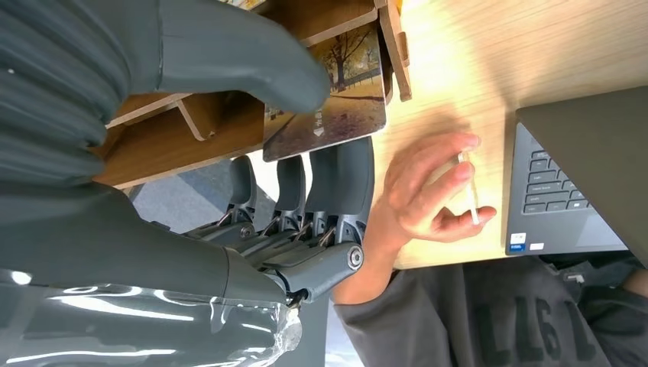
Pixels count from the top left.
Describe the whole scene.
A dark robotic hand reaches in from the left, near a wooden shelf and a flat panel printed with a tree scene. On the right, a person in a dark top holds a thin white object over a light wooden desk. An open laptop sits on the desk beside them.
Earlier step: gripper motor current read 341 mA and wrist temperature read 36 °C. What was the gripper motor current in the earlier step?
341 mA
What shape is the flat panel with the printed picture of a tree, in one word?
Rectangular
What is the depth value of the spot @ 474,215? Tell me briefly.
Somewhere near 0.298 metres.
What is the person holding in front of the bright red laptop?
The laptop is dark grey, not red; they hold a thin white object.
